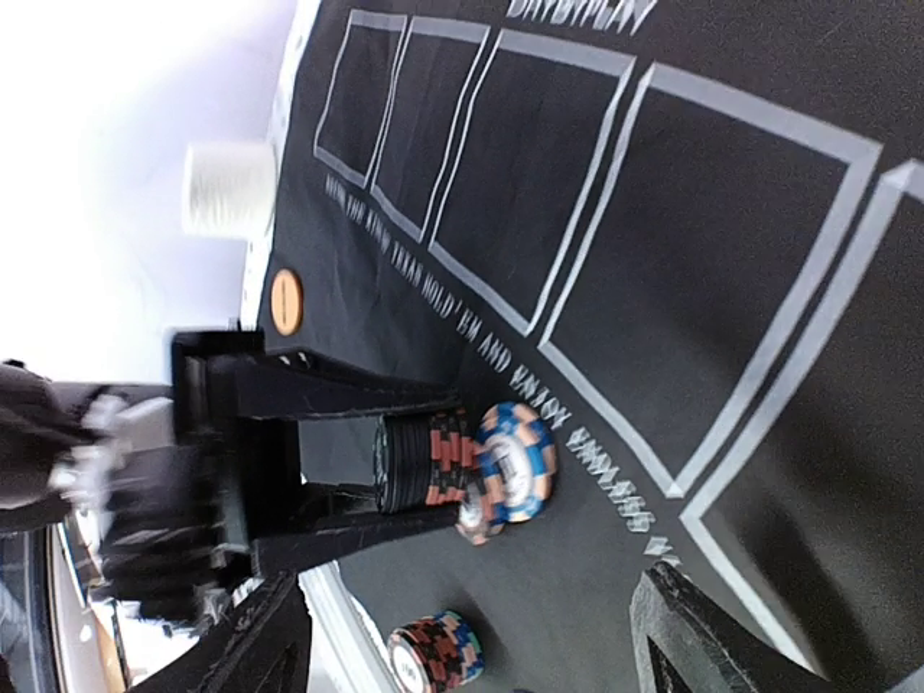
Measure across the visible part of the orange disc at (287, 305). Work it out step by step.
True span ≈ 5.2 cm
Opposite edges: (287, 270), (287, 335)
Span in the image = 335 - 270 = 65 px
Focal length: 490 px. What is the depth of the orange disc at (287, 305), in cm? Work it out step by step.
Distance from the camera = focal length · true span / span in the image = 490 · 5.2 / 65 = 39.2 cm
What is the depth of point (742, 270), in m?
0.102
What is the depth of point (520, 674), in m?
0.180
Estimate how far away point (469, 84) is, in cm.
18.4
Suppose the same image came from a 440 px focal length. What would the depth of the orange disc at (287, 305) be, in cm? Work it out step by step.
Distance from the camera = focal length · true span / span in the image = 440 · 5.2 / 65 = 35.2 cm
